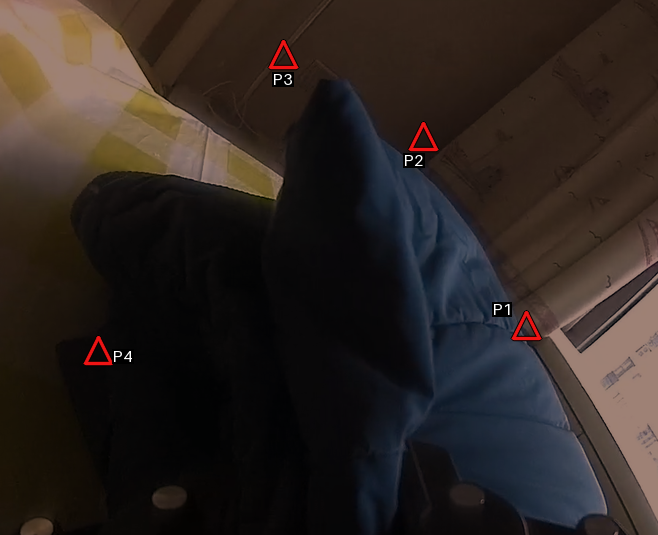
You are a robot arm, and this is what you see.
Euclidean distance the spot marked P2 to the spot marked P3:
486 mm
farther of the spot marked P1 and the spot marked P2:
The spot marked P2
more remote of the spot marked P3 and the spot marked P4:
The spot marked P3
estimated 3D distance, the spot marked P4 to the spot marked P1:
747 mm
